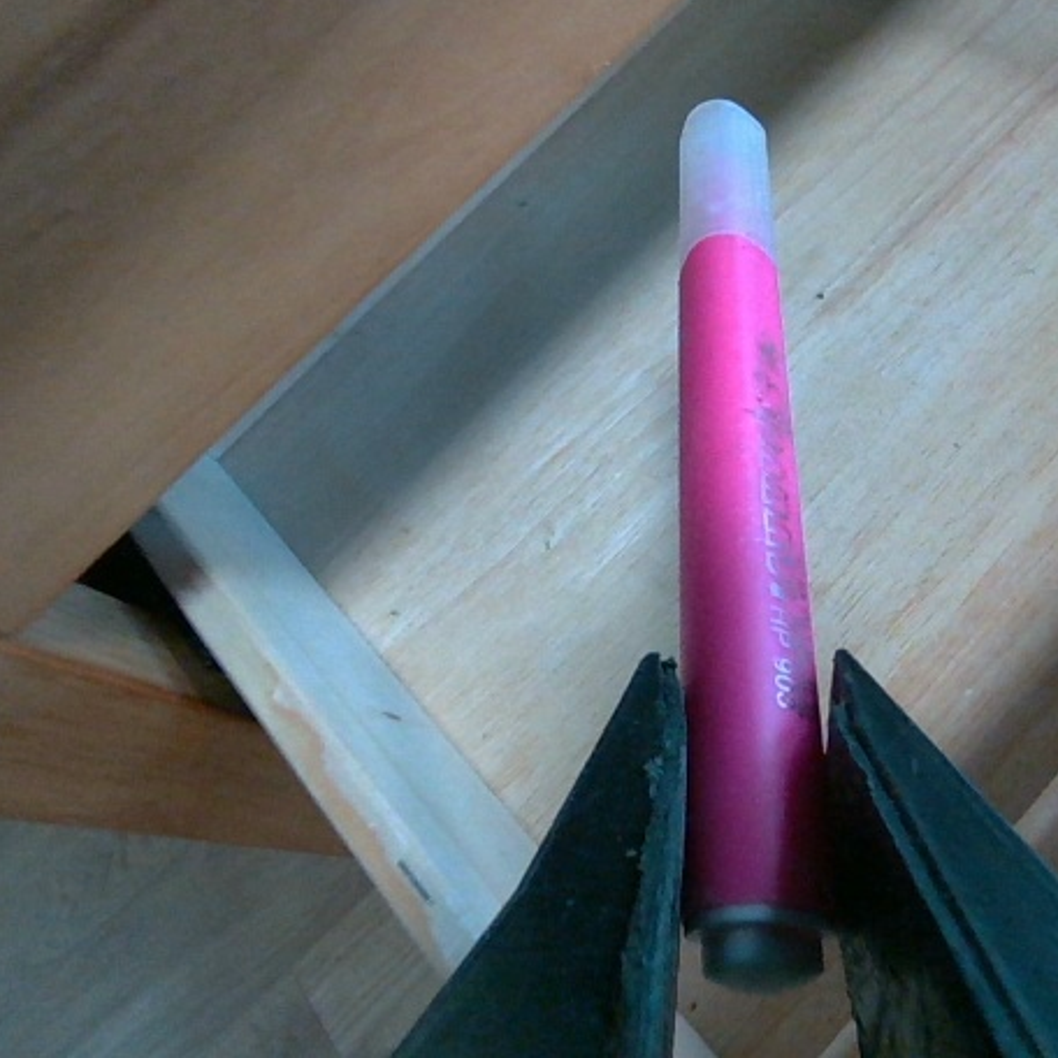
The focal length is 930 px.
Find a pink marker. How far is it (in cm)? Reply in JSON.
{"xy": [755, 843], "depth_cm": 8.6}
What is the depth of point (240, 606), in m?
0.204
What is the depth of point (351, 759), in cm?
18.4
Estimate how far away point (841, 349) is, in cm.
27.2
